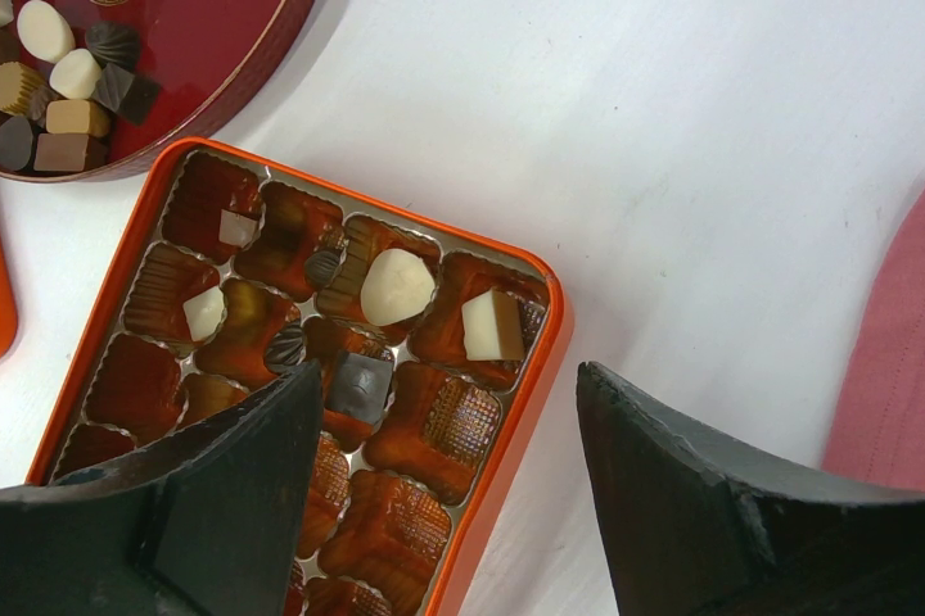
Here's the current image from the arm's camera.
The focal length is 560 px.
<question>If I flick the dark red plate located at (216, 44) sideways toward whichever left-or-right border of the image is farthest, does it go left or right?</question>
<answer>Right</answer>
<question>After a left-right mirror of this image, would the chocolate located at (125, 93) sit in the left or right half?</question>
<answer>Right</answer>
